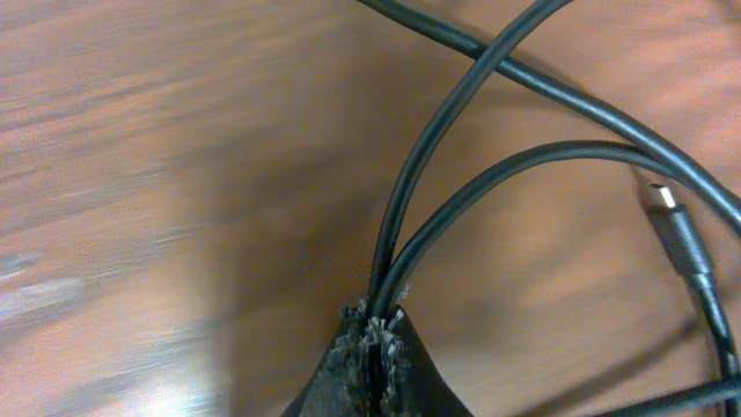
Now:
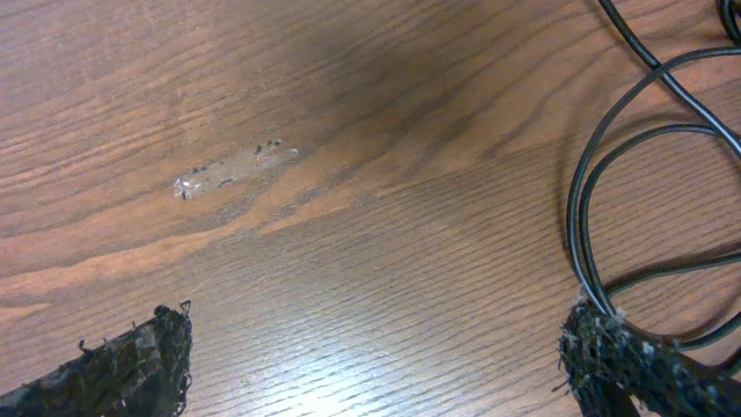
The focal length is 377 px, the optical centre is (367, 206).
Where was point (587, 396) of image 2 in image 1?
on the gripper
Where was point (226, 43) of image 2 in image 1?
out of view
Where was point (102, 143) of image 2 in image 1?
out of view
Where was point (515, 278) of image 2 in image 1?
out of view
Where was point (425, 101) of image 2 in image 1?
[339, 185]
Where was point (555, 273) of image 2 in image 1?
out of view
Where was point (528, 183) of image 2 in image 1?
[538, 359]
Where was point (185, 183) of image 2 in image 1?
out of view
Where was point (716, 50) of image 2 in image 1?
out of view
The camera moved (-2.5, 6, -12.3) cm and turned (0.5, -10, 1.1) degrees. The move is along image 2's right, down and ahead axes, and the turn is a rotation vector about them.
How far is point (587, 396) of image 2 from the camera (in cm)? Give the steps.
In image 1: it moves with the camera, so can't triangulate
Depth by eye ~ 8.5 cm
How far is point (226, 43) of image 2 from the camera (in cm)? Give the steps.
In image 1: out of view, so can't triangulate
Depth by eye ~ 24.3 cm
